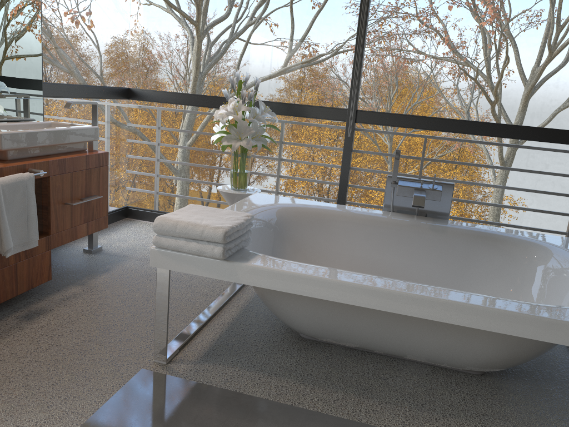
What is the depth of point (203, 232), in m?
1.96
